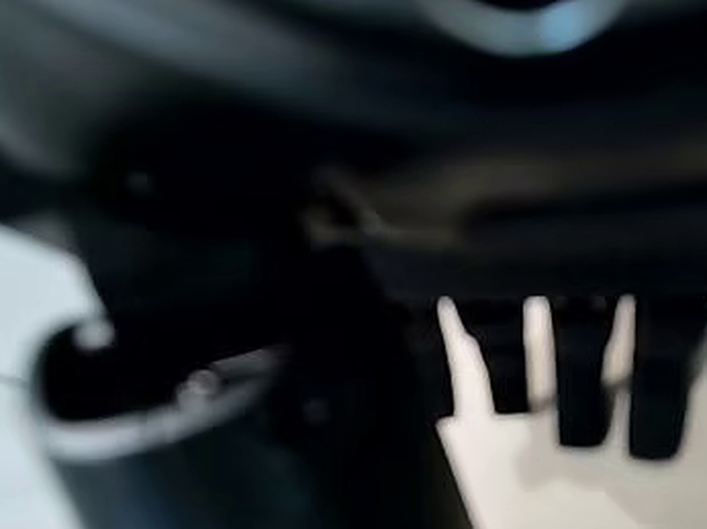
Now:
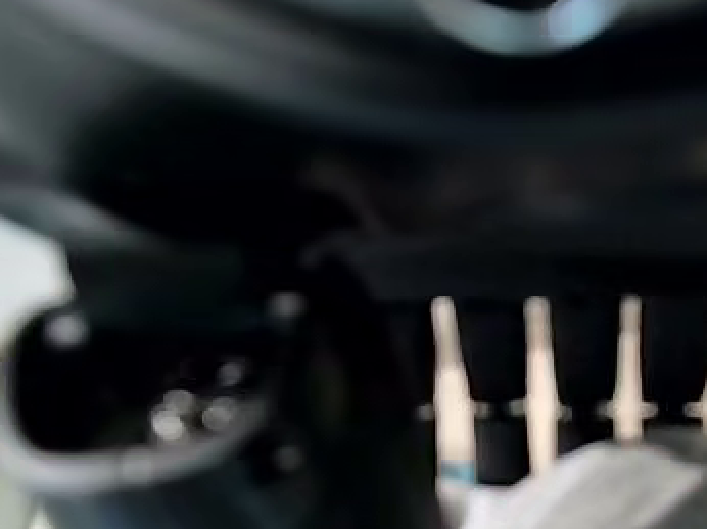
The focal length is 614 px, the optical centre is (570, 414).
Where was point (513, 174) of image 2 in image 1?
on the gripper
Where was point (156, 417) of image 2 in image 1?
moved
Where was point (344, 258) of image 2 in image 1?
on the gripper
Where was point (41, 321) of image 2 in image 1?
on the gripper
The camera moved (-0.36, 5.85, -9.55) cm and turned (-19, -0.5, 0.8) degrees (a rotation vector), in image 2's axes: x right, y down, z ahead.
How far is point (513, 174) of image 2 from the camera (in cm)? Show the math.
Same point in image 1: it moves with the camera, so can't triangulate
Estimated depth ≈ 5.2 cm
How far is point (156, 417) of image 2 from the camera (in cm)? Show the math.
Same point in image 1: it moved, so can't triangulate
Estimated depth ≈ 6.0 cm
